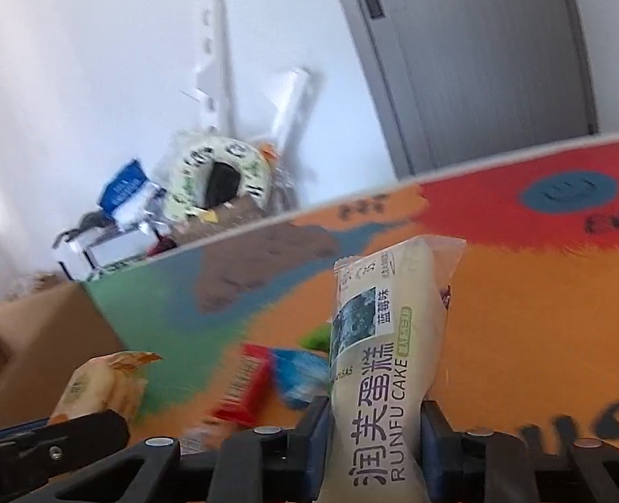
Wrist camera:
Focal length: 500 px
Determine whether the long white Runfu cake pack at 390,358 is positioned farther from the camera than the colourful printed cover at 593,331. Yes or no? no
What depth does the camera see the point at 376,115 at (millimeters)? Maybe 1862 mm.
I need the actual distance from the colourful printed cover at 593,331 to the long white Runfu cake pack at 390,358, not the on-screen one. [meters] Around 0.187 m, point to point.
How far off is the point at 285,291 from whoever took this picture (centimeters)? It's 42.9 cm away.
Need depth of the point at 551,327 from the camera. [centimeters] Close to 26.8 cm.
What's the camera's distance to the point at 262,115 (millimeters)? 1922 mm from the camera.
